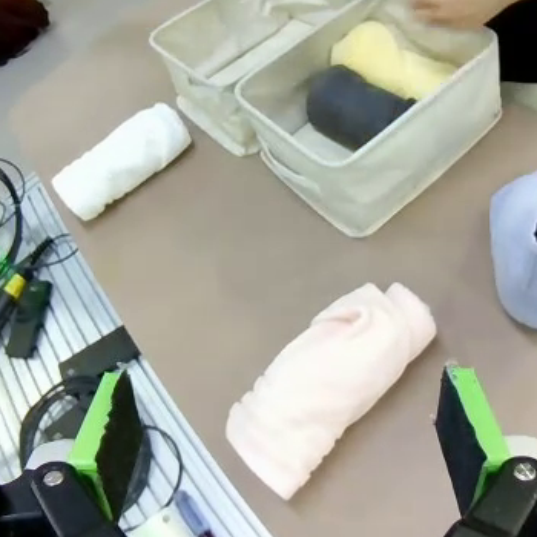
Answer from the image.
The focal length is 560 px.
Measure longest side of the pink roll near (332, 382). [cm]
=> 23.4 centimeters
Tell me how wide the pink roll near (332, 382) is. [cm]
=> 10.0 centimeters
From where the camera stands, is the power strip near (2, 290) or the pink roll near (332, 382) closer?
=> the pink roll
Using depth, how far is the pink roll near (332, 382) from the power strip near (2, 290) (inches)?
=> 28.7 inches
